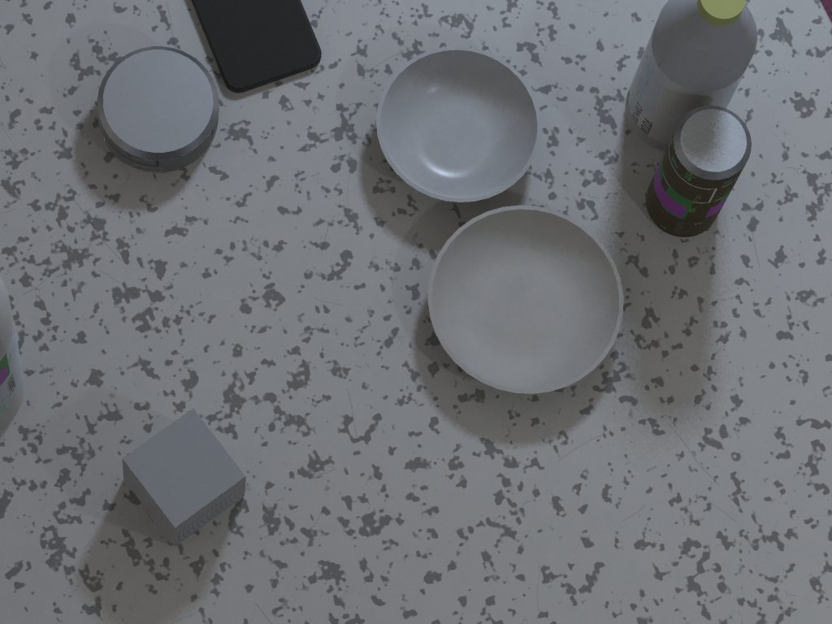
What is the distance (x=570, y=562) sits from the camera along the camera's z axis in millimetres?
2066

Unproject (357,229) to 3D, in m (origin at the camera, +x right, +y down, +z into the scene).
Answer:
(-0.041, -0.058, 2.122)

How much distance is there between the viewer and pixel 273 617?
203.9cm

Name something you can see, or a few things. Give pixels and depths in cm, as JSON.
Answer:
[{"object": "can", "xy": [158, 109], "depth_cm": 209.9}, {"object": "bowl", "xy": [458, 123], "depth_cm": 214.6}]

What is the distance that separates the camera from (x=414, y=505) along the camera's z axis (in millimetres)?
2069

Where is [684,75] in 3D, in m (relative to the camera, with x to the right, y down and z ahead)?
(0.180, -0.159, 2.020)

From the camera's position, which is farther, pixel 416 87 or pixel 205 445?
pixel 416 87

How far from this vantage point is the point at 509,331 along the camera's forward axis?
82.88 inches

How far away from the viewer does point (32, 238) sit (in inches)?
82.76

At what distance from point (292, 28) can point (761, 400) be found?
0.427 meters

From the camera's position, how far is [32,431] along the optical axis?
2.063 metres

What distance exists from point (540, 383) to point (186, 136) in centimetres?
30.0

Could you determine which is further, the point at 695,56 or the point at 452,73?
the point at 452,73

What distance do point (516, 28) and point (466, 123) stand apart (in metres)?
0.084

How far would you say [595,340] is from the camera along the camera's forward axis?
2.096 m

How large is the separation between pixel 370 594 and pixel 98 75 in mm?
420

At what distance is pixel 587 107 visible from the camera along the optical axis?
2.162 metres

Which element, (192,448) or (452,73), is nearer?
(192,448)
